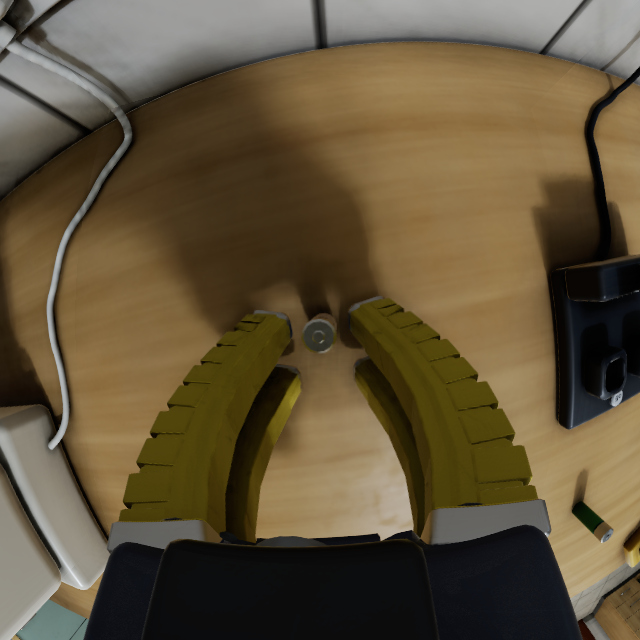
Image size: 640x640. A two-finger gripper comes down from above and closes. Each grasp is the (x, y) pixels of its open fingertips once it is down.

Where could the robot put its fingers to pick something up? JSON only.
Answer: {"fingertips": [[288, 314], [354, 345]]}

